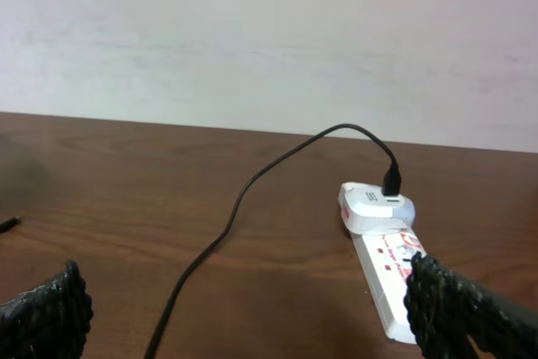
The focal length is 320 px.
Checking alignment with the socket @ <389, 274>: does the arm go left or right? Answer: Looks like right.
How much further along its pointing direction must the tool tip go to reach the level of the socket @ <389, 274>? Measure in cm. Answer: Around 15.7 cm forward.
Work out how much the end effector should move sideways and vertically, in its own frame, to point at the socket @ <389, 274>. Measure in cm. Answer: Move the gripper 13.2 cm right and 12.8 cm down.
